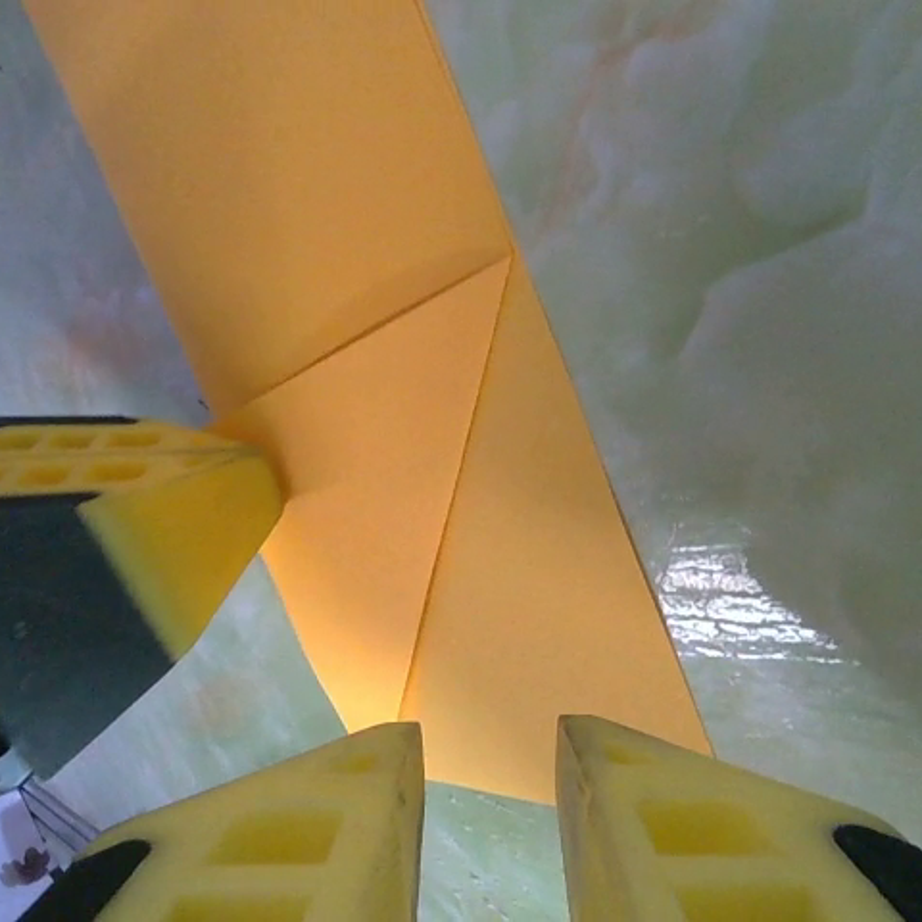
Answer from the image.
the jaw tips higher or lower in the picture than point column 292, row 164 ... lower
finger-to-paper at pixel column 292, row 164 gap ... 10 cm
